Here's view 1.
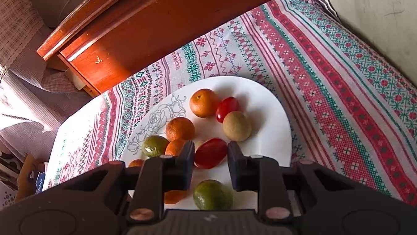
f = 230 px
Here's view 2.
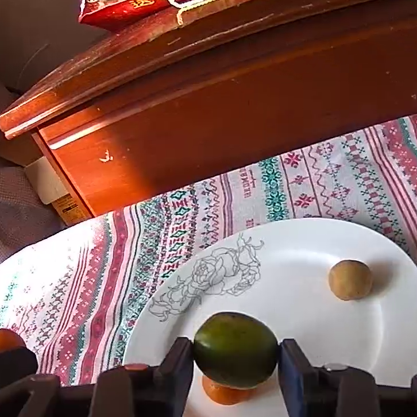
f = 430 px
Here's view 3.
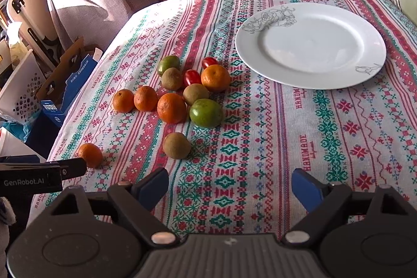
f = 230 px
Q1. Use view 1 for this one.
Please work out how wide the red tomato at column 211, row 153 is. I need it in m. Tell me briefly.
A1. Approximately 0.024 meters.

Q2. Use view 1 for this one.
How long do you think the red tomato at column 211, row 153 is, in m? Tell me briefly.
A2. It's about 0.035 meters long.

